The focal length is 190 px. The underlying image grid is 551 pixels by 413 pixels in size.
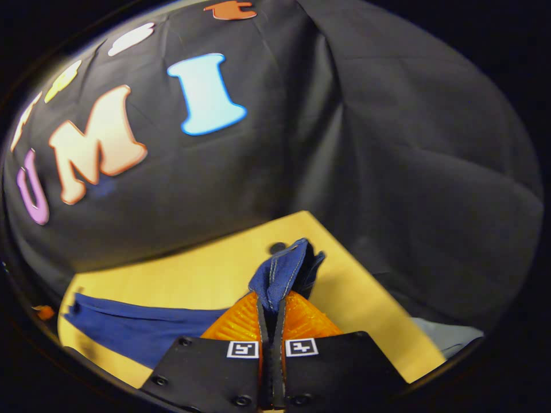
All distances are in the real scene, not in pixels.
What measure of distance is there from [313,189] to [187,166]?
430 millimetres

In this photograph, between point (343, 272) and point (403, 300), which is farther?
point (403, 300)

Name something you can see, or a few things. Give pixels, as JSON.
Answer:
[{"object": "jeans", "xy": [282, 272]}]

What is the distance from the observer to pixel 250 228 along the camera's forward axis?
0.606 meters

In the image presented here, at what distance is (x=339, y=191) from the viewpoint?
0.703m

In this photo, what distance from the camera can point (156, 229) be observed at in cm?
47.2

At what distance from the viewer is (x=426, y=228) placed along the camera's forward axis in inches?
20.04

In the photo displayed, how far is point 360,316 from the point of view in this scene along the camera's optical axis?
0.824ft

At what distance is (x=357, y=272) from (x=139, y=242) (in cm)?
62.8

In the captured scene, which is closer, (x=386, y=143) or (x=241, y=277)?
(x=241, y=277)

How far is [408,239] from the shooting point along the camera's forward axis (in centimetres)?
60.0

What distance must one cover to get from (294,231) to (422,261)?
1.928 feet

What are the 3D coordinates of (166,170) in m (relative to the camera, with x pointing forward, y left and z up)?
(0.430, 0.297, 0.115)

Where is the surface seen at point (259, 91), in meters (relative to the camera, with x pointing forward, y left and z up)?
(0.445, 0.044, 0.389)

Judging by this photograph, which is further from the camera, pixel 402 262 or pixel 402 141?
pixel 402 262

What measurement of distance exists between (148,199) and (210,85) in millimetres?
411

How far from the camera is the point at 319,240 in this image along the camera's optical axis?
48.7 centimetres

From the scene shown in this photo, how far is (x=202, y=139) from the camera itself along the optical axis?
0.442 m
